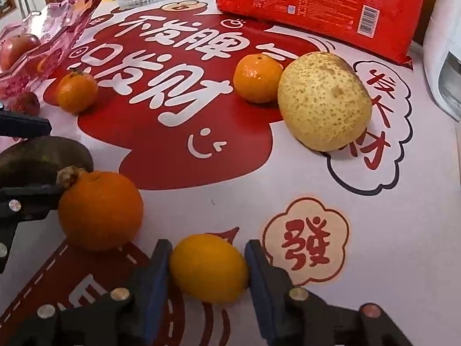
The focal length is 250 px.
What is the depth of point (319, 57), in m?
0.133
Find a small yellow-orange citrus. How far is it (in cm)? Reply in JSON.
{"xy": [208, 266], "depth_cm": 10.0}
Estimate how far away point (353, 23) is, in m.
0.231
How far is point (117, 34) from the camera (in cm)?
29.7
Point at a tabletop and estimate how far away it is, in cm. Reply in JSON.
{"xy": [392, 268], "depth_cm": 11.5}
